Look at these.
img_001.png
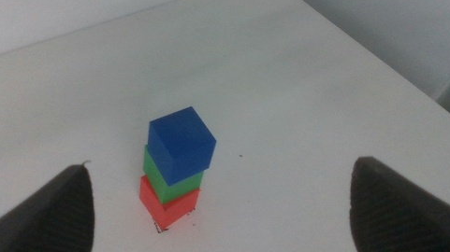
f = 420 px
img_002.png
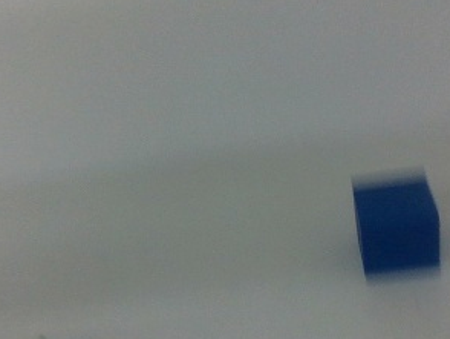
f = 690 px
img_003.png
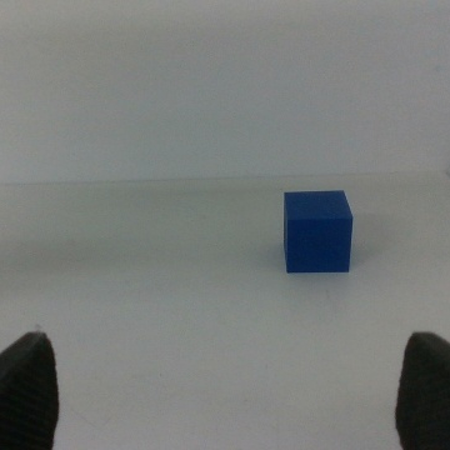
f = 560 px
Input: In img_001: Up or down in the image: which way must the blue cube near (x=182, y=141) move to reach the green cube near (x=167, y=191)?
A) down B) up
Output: A
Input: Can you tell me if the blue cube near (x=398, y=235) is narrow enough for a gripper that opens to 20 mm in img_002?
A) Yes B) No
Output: B
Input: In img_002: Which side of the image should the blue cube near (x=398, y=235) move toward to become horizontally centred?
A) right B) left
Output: B
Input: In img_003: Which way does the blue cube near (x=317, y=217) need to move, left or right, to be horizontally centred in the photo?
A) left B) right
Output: A
